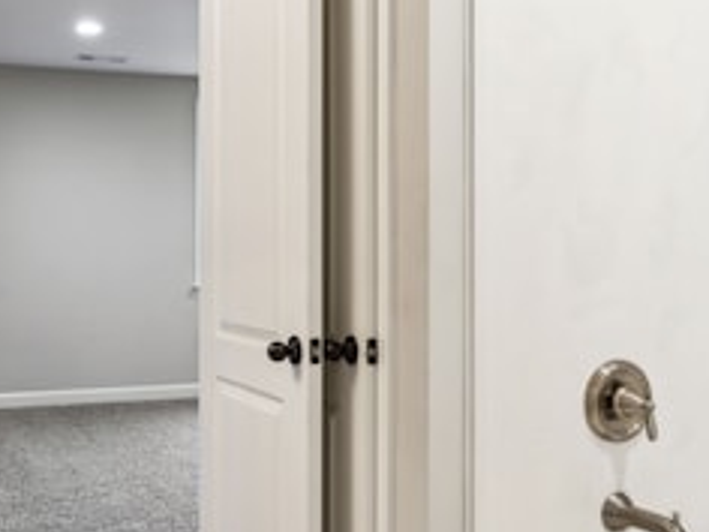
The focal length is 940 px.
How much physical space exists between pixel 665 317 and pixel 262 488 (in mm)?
996

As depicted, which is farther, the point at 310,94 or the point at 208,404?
the point at 208,404

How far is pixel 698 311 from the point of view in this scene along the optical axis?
7.47 feet

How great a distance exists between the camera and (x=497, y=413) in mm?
1994

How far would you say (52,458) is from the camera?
16.1 feet

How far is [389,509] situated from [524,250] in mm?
613

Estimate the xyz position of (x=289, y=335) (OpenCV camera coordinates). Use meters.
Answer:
(-0.15, 0.16, 2.13)

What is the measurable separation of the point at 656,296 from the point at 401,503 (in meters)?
0.72

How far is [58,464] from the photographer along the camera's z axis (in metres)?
4.76

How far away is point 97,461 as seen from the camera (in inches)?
191

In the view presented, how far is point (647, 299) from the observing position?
2.19 meters

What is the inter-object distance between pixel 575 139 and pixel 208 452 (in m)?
1.28

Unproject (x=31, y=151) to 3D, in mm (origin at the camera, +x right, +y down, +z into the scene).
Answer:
(-2254, -796, 6271)

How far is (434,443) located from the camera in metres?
1.94

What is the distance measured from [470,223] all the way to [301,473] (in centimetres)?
66

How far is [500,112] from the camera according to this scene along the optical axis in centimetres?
198

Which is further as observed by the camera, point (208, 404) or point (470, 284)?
point (208, 404)

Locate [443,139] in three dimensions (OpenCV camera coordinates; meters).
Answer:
(0.17, -0.25, 1.93)

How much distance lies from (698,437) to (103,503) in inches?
105

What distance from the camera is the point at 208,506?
2.62m

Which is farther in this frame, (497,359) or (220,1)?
(220,1)
